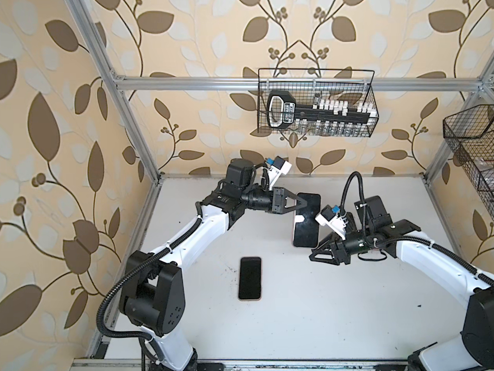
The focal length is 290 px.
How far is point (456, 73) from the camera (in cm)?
91.9
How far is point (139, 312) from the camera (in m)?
0.481
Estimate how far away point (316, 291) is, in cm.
91.0
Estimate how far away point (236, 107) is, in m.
1.011
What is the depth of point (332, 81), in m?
0.919
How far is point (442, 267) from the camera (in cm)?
51.4
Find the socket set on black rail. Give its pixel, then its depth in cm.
(318, 118), 87.8 cm
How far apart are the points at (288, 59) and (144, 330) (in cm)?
81.8
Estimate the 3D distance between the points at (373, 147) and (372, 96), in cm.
29.9
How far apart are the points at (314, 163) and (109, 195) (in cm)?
77.8
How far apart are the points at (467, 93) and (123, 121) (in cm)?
118.6
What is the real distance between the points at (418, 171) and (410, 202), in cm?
17.9
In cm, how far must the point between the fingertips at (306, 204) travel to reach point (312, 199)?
2.2
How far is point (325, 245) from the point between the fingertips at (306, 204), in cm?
11.7
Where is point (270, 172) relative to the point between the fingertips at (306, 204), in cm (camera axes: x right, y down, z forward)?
-9.6, -8.2, -1.4
